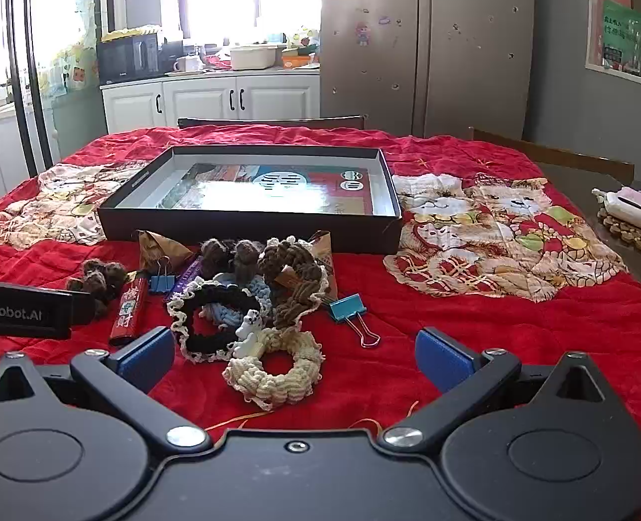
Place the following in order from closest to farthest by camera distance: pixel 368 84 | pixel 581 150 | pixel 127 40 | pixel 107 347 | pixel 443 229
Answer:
pixel 107 347
pixel 443 229
pixel 581 150
pixel 368 84
pixel 127 40

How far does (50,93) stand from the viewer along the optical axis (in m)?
1.512

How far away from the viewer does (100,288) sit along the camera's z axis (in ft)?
0.874

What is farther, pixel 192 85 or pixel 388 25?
pixel 192 85

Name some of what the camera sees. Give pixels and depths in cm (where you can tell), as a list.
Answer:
- fridge (424, 25): 122.4 cm
- blue binder clip (351, 312): 28.5 cm
- shallow black box (249, 229): 35.1 cm
- black lace scrunchie (214, 319)
- cream scrunchie (274, 369)

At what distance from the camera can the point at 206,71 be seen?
5.817 ft

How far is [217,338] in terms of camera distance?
0.245 metres

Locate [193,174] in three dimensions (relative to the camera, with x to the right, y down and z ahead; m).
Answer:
(-0.184, -0.125, 0.510)

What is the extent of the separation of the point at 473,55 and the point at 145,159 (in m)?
1.332

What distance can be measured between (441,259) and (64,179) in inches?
24.33

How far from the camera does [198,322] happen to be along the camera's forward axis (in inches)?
10.76

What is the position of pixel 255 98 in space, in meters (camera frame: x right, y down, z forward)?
(-0.337, -0.852, 1.803)

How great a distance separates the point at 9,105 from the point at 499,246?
3031 mm

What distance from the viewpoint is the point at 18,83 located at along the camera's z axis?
1241mm

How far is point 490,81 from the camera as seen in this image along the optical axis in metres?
1.310

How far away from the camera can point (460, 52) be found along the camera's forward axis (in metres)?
1.263

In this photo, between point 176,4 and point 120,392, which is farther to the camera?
point 176,4

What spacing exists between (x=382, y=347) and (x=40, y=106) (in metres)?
2.108
